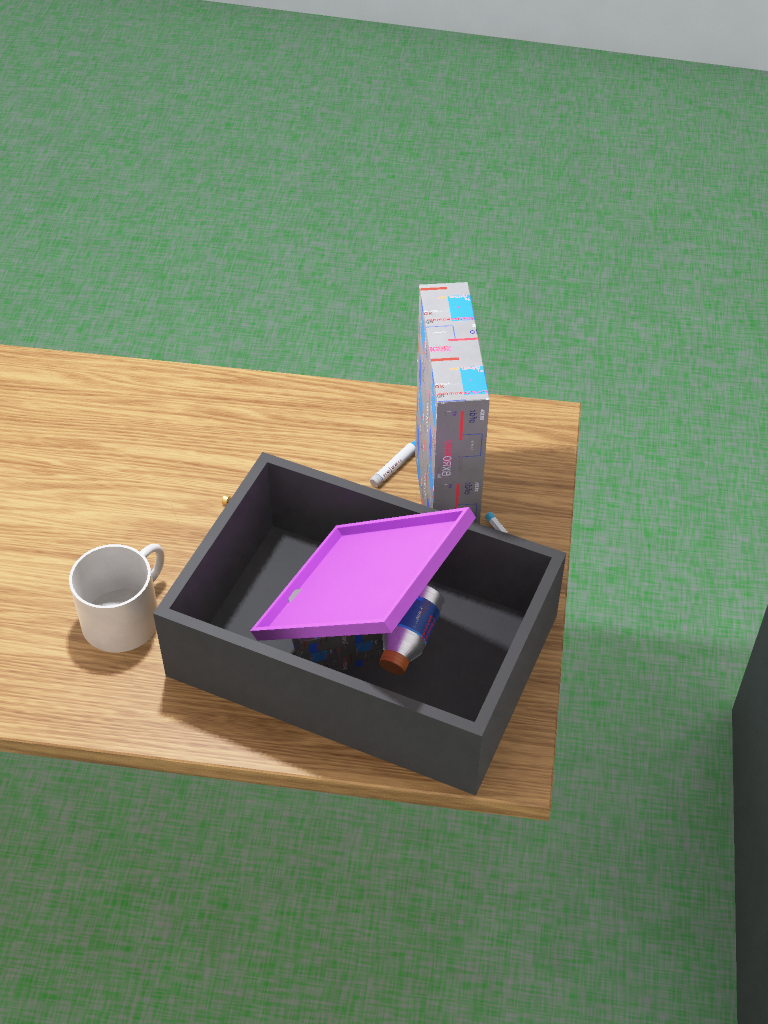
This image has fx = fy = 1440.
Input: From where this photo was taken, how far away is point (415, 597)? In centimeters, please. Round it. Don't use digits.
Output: One hundred forty-eight centimetres
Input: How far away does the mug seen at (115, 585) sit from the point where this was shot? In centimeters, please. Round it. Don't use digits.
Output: One hundred seventy-one centimetres
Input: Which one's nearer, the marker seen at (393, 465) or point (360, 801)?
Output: The marker seen at (393, 465)
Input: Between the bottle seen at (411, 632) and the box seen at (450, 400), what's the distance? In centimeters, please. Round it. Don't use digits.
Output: Twenty-five centimetres
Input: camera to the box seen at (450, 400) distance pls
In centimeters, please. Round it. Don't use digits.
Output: One hundred fifty-three centimetres
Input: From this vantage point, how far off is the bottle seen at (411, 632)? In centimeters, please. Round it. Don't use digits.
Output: One hundred fifty-five centimetres
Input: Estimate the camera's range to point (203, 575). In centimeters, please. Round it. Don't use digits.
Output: One hundred sixty-two centimetres
